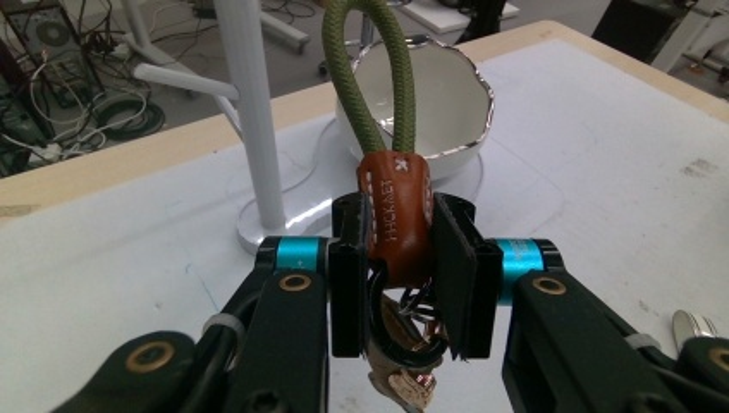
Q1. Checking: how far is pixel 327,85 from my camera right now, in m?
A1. 0.500 m

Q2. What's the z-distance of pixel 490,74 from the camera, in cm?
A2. 52.3 cm

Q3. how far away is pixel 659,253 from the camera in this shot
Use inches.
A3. 13.3 in

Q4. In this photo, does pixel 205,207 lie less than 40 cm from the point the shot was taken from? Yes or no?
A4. Yes

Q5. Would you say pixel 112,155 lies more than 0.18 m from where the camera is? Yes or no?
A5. Yes

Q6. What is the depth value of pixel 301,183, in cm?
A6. 33.7 cm

